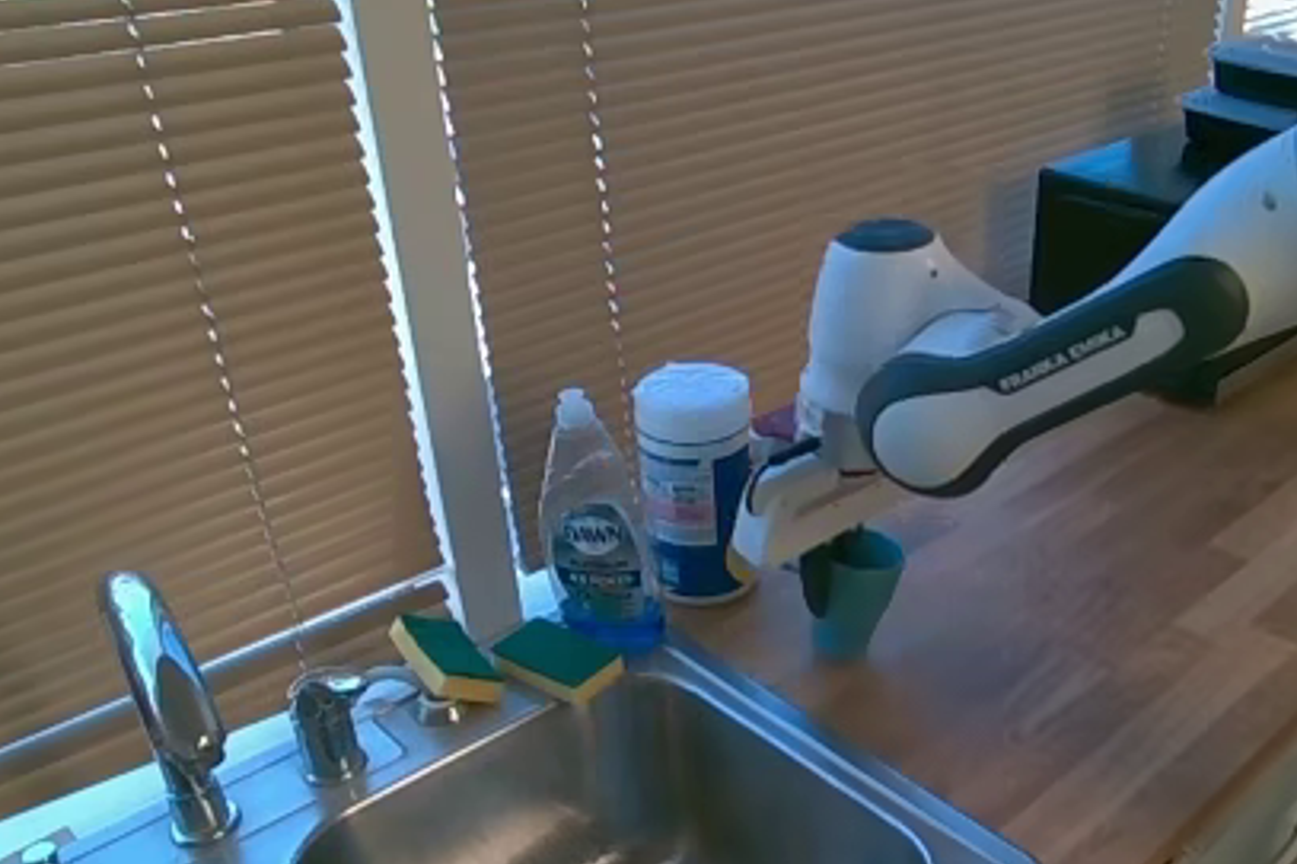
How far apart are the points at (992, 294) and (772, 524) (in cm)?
22.9
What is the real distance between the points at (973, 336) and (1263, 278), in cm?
19.2
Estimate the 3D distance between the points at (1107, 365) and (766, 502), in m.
0.286
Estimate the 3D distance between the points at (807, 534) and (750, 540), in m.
0.053
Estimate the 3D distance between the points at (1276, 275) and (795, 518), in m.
0.389
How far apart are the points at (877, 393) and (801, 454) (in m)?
0.142
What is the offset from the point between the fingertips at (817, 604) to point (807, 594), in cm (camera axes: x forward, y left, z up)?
-1.5, 0.8, 0.9
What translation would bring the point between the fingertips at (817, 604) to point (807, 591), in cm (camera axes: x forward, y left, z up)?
-1.8, 0.8, 1.2
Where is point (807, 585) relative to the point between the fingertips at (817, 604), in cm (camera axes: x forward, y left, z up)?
-2.3, 0.8, 1.7
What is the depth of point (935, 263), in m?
0.875
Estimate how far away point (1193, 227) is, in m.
0.740
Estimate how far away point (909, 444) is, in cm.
81.3
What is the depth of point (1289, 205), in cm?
71.6
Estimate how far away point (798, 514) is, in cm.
97.0
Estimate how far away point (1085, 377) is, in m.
0.765
